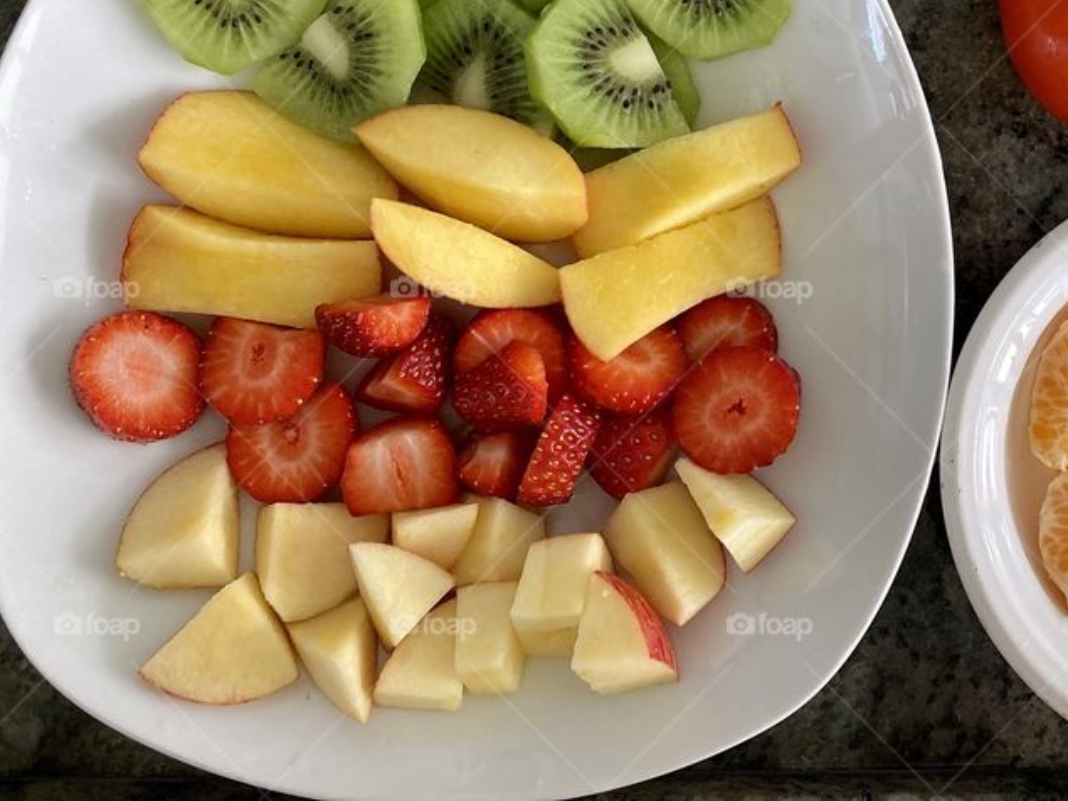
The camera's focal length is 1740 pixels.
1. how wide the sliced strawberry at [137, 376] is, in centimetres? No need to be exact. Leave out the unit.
3
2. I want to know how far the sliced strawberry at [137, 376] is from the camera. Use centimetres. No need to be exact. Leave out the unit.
41
